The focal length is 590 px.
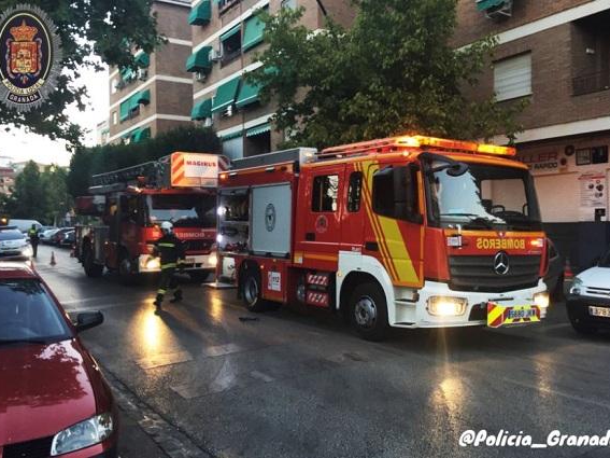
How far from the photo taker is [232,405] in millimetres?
5656

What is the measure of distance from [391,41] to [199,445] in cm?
1058

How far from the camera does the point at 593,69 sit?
15.9 meters

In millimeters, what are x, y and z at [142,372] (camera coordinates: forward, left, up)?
(6960, 1895, -1670)

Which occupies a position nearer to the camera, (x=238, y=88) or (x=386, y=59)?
(x=386, y=59)

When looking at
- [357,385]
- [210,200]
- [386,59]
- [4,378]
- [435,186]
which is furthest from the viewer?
[210,200]

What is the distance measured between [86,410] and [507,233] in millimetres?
5840

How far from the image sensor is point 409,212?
24.5 feet

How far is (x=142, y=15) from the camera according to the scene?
12.1 meters

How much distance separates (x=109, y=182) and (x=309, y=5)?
40.2ft

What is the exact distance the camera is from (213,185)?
1503 cm

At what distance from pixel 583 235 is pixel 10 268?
14677 mm

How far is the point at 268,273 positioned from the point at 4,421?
23.9 feet

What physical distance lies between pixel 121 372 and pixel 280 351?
200cm

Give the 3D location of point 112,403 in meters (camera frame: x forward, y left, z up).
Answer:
(3.81, 1.23, -1.11)

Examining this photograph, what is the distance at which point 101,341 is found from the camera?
8.78 metres

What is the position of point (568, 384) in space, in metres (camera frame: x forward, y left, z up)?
(6.18, -2.76, -1.62)

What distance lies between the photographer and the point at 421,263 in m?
7.45

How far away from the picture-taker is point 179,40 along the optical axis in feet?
143

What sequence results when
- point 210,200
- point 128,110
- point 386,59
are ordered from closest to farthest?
point 386,59 → point 210,200 → point 128,110

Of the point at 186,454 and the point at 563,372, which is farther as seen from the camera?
the point at 563,372

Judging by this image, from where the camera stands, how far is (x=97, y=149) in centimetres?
3887
